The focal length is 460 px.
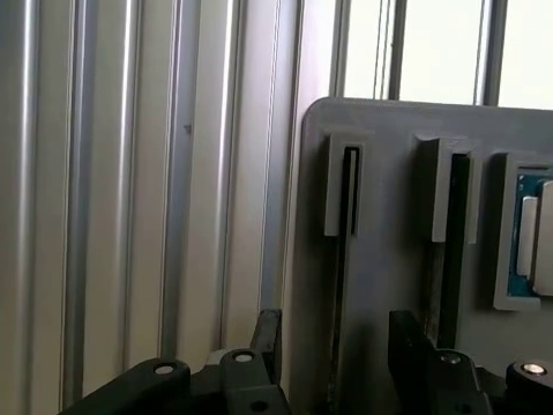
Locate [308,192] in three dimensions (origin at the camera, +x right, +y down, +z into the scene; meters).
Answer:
(0.013, -0.006, 0.177)

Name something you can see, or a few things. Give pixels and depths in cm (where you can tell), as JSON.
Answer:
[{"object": "grey holder", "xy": [394, 150], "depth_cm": 17.2}, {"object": "ram", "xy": [337, 266]}]

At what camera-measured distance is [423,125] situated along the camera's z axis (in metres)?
0.17

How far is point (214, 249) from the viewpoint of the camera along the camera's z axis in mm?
185

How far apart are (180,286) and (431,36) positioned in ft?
0.46

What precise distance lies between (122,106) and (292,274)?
0.311 ft

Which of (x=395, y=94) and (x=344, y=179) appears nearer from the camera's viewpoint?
(x=344, y=179)

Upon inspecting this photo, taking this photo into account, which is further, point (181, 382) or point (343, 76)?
point (343, 76)

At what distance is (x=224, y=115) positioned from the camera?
0.18 meters

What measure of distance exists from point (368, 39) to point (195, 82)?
2.77 inches

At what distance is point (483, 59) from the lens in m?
0.17

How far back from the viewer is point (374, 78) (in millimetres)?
176

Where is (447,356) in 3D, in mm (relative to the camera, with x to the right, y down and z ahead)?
(40, 35, 104)

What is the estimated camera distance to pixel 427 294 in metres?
0.17

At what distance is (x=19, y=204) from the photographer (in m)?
0.19

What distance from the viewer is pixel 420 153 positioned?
0.17 m

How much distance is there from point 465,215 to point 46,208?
6.29 inches

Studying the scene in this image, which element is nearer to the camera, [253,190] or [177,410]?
[177,410]
